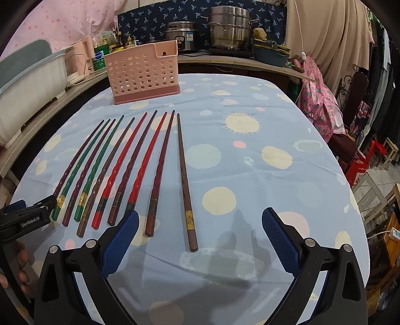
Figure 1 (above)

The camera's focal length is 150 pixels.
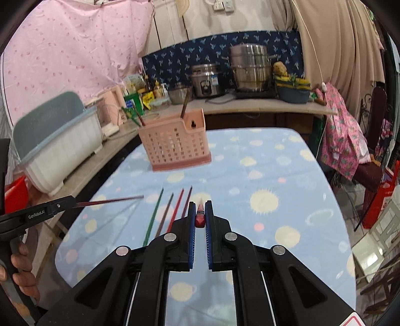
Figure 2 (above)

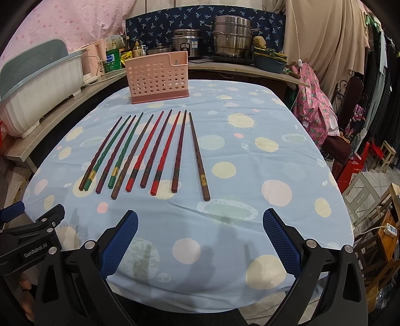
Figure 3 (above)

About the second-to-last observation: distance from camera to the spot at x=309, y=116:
74.1 centimetres.
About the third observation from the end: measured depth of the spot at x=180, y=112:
28.9 centimetres.
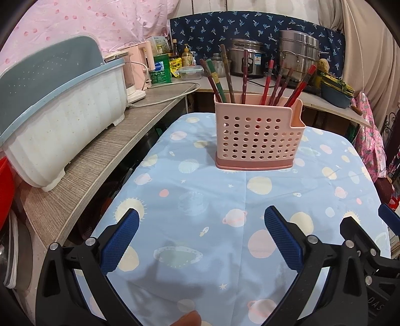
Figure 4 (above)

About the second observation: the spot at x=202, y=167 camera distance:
43.5 centimetres.
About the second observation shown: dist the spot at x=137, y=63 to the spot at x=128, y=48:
20.6 centimetres.
